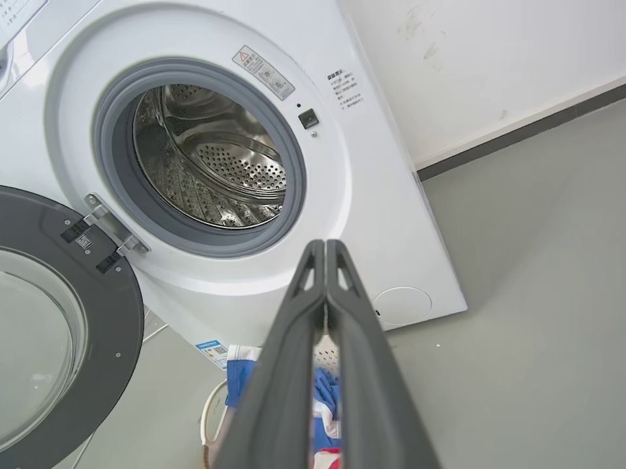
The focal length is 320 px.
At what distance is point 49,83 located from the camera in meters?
0.445

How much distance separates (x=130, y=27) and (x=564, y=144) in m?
1.048

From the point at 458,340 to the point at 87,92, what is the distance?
74.8 cm

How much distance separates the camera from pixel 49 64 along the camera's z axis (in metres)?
0.428

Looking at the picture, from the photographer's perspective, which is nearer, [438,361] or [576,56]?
[438,361]

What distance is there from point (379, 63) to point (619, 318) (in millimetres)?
811

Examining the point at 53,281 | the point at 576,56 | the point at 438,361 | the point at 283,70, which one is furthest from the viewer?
the point at 576,56

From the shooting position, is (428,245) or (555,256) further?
(555,256)

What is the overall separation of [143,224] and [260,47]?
0.382 meters

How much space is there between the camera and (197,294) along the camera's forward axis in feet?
2.173

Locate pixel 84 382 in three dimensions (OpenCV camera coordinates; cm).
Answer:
(-38.5, 24.9, 54.2)

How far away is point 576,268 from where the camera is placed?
593mm

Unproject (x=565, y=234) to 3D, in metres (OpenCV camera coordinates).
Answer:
(0.538, 0.000, 0.661)

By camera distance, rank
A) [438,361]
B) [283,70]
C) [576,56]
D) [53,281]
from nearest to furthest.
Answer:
[283,70], [53,281], [438,361], [576,56]

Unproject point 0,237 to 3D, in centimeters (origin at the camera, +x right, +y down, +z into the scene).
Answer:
(-46.3, 0.4, 47.2)

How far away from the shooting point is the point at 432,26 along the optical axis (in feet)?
2.767

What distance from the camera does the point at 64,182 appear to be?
549 millimetres

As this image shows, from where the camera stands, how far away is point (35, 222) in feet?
1.644

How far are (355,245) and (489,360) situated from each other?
1.033 ft

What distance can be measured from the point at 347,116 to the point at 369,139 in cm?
4.4

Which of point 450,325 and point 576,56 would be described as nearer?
point 450,325

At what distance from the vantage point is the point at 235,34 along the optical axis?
0.392 m

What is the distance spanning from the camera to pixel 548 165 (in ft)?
2.757
